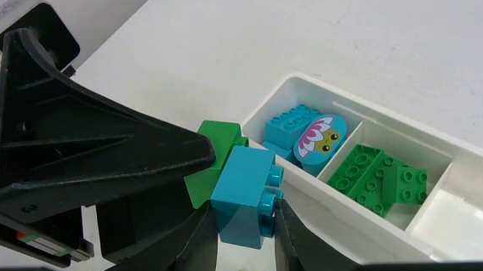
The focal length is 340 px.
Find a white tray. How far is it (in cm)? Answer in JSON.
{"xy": [473, 216], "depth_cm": 29.1}
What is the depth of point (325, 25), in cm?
46.7
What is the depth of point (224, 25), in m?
0.526
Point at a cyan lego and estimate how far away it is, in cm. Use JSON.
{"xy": [246, 193], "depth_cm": 13.1}
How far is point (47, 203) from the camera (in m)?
0.130
